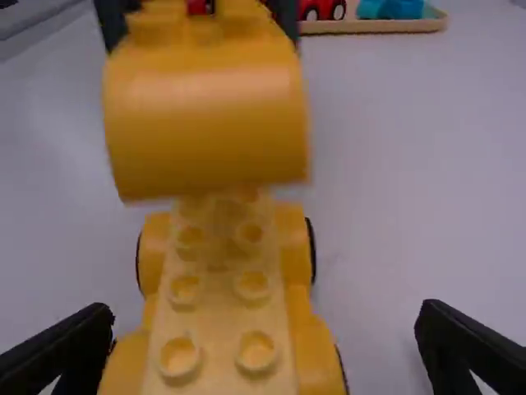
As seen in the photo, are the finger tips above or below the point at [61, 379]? In the photo, the finger tips are above the point at [61, 379].
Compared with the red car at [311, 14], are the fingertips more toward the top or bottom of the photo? The fingertips are closer to the bottom edge than the red car at [311, 14].
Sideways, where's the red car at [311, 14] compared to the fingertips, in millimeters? 53 millimeters right or so.
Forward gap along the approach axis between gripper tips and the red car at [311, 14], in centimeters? The red car at [311, 14]: 36.2 centimeters.
